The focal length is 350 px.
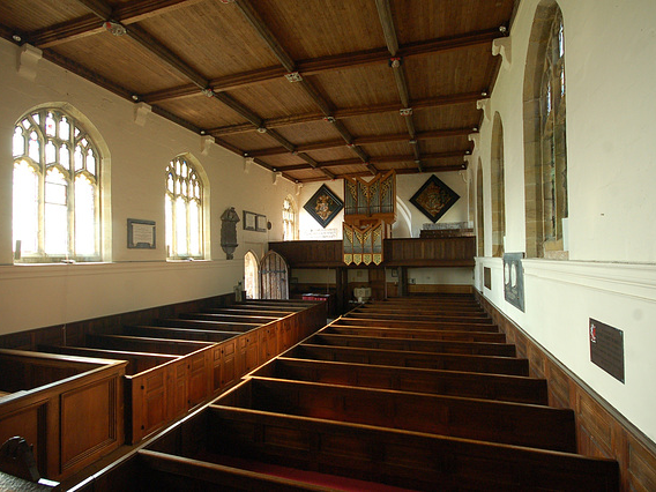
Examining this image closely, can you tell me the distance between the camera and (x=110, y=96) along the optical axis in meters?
6.10

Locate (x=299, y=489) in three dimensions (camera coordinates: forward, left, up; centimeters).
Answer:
(149, 12, -102)

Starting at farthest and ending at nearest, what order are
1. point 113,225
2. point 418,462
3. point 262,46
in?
point 113,225 > point 262,46 > point 418,462

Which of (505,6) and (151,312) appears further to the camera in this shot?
(151,312)

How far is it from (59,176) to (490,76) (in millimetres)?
7152

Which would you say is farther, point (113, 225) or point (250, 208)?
point (250, 208)

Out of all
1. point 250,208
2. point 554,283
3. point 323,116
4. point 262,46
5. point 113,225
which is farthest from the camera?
point 250,208

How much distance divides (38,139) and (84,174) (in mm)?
790

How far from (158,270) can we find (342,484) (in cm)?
601

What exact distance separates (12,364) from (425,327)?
17.4 feet

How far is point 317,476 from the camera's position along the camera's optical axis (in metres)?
2.20

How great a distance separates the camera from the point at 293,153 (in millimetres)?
9877

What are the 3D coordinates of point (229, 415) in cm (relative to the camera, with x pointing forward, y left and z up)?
(241, 67, -115)

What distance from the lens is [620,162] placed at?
1.84 metres

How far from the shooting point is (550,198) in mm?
3681

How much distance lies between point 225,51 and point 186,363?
436cm

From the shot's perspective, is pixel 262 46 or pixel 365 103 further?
pixel 365 103

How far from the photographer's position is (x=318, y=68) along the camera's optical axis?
548cm

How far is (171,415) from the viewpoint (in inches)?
161

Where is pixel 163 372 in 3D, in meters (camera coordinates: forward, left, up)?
(3.95, 1.84, -1.41)

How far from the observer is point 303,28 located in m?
4.67

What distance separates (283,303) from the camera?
347 inches

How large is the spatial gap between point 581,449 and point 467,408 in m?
0.68
